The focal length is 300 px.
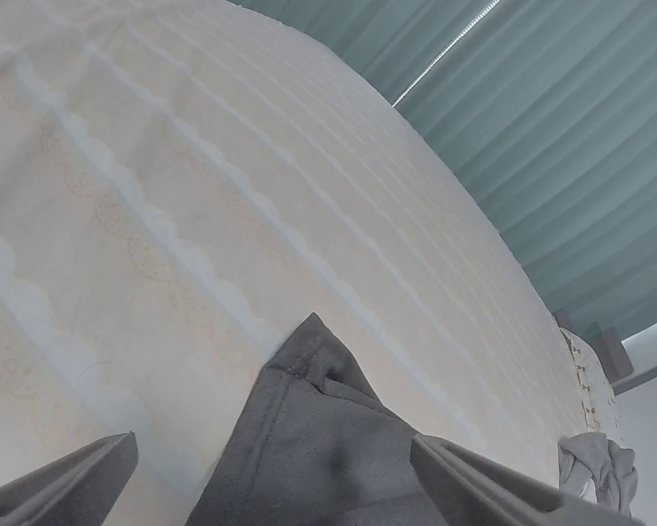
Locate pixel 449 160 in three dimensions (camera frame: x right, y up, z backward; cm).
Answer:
(57.6, 48.1, -138.1)

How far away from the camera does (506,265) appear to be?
2.631 feet

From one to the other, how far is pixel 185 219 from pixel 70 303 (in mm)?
78

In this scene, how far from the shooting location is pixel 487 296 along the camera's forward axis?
0.481 metres

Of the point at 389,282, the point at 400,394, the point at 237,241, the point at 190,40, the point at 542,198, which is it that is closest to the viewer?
the point at 237,241

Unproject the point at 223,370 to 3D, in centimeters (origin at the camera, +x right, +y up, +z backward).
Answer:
(-4.6, -4.8, -12.2)

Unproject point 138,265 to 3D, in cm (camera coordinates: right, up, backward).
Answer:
(-8.6, 0.1, -12.1)

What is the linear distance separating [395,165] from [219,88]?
1.082 ft

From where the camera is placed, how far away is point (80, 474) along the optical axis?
0.046 metres

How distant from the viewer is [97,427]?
7.5 centimetres

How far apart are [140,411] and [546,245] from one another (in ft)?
5.636

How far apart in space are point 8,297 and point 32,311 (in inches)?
0.47

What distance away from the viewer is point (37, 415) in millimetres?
63

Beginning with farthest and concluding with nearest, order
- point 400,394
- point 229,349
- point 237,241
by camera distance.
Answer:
point 400,394 > point 237,241 > point 229,349

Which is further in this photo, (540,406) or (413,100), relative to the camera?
(413,100)

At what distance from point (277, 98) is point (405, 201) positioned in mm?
222

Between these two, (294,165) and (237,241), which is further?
(294,165)

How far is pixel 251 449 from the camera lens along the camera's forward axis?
107 mm

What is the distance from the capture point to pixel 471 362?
307mm

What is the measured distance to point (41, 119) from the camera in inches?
4.64

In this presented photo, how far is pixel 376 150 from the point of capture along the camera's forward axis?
49.2 centimetres

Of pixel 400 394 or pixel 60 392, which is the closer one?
pixel 60 392

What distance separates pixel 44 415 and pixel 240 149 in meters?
0.218
